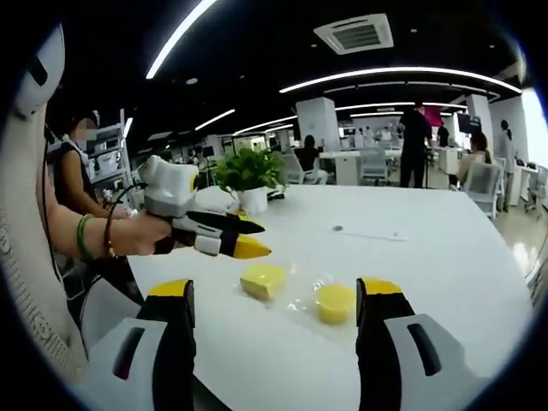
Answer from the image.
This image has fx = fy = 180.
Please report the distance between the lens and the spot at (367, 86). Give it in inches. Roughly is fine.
157 inches.
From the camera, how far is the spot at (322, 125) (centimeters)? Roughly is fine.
502 centimeters.
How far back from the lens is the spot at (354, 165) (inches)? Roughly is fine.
115 inches.
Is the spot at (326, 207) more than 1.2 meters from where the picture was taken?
No.
